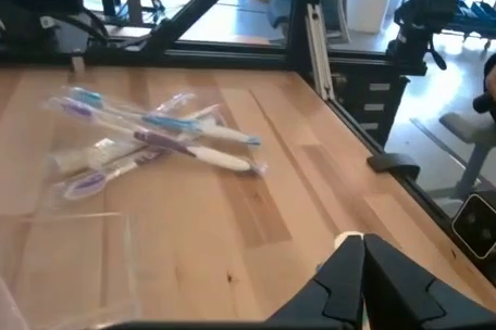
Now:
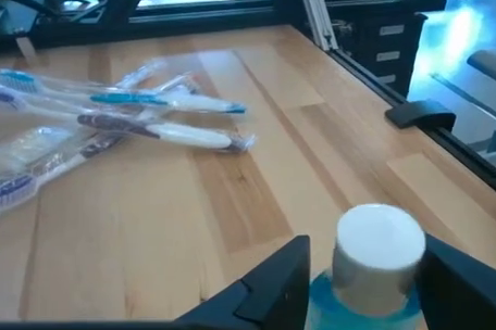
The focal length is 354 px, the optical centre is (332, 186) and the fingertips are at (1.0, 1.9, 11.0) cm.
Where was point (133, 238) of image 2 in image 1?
[177, 229]
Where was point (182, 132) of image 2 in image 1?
[212, 155]
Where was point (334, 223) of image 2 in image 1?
[322, 236]
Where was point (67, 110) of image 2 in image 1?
[126, 126]
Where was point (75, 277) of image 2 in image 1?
[138, 251]
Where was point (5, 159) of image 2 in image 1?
[86, 159]
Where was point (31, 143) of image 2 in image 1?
[103, 150]
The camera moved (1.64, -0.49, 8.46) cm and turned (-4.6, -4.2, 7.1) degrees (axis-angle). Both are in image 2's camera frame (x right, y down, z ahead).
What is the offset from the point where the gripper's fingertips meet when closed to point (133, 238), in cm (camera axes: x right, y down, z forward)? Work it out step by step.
Match in image 1: (177, 229)
Lens distortion: small
Without the rotation = (177, 229) rotated by (4.6, 4.2, -7.1) degrees = (213, 216)
Shift in x = 213 - 133 = 80 px
Pixels from centre = 213 - 332 = -119 px
Depth = (focal length * move right - pixels from centre * move ahead) / shift = (354 * 1.64 - (-119) * 8.46) / 80 = (580.56 - (-1006.74)) / 80 = 1587.3 / 80 = 19.8 cm
Right of the camera: about -11.3 cm
Down from the camera: about 2.9 cm
Offset = (right, down, depth) - fingertips = (-11.3, 2.9, 19.8) - (1.0, 1.9, 11.0) = (-12.3, 1.0, 8.8) cm
Between the fingers? no
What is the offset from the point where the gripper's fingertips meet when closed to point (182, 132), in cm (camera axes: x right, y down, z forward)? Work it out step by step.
Match in image 1: (212, 155)
Lens distortion: small
Without the rotation = (212, 155) rotated by (4.6, 4.2, -7.1) degrees = (235, 141)
Shift in x = 235 - 182 = 53 px
Pixels from centre = 235 - 332 = -97 px
Depth = (focal length * move right - pixels from centre * move ahead) / shift = (354 * 1.64 - (-97) * 8.46) / 53 = (580.56 - (-820.62)) / 53 = 1401.18 / 53 = 26.4 cm
Right of the camera = (x - centre x) * depth / focal length = (182 - 332) * 26.4 / 354 = -11.2 cm
Down from the camera = (y - centre y) * depth / focal length = (132 - 186) * 26.4 / 354 = -4.0 cm
Offset = (right, down, depth) - fingertips = (-11.2, -4.0, 26.4) - (1.0, 1.9, 11.0) = (-12.2, -5.9, 15.4) cm
Between the fingers? no
